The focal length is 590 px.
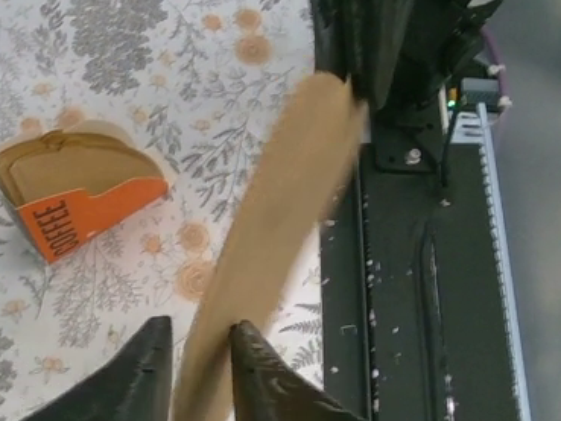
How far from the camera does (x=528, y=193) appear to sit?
602 mm

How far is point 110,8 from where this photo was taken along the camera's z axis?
63.7cm

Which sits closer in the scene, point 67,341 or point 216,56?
point 67,341

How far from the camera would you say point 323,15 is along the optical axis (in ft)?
0.401

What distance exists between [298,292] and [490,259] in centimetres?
18.0

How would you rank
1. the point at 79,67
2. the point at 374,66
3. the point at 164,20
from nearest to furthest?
the point at 374,66
the point at 79,67
the point at 164,20

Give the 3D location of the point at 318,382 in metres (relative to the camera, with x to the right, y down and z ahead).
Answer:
(0.031, 0.144, 0.494)

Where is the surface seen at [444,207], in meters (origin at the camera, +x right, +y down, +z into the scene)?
(0.152, -0.002, 0.581)

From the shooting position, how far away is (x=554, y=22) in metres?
0.703

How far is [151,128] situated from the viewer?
0.579 m

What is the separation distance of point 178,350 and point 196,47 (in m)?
0.320

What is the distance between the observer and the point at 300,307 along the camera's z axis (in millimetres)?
520

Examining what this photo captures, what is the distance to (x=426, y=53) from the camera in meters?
0.530

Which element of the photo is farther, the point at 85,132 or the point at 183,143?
the point at 183,143

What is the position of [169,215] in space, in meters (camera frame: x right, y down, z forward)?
(-0.103, 0.004, 0.542)

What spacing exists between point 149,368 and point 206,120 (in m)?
0.504

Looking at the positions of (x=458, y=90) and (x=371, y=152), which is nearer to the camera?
(x=371, y=152)

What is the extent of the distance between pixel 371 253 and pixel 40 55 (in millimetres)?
389

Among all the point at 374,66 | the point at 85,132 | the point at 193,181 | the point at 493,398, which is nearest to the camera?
the point at 374,66

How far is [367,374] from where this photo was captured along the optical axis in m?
0.505

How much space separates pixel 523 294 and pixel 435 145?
0.530ft

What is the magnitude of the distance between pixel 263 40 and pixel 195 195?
0.647 ft

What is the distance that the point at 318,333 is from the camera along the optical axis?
1.683ft
